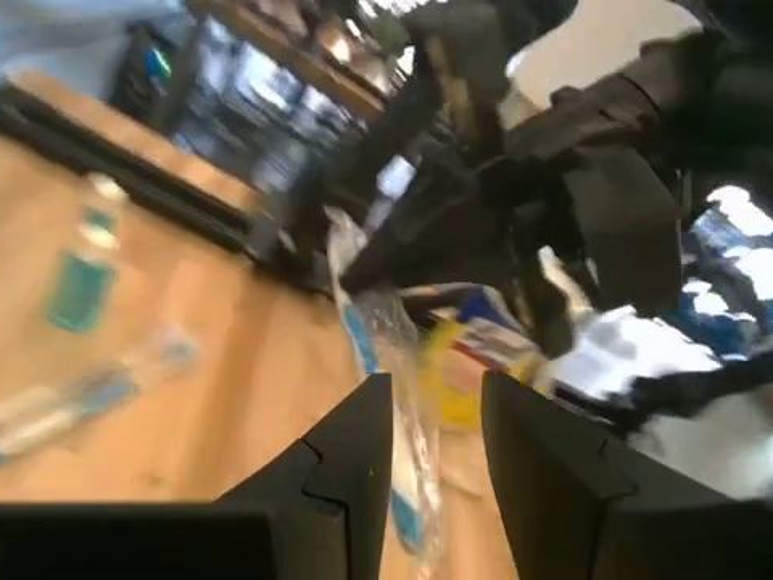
Q1. Is the fingertip distance to the bottle located at (81, 287) shorter than 0.9 meters? (yes/no)
A1. Yes.

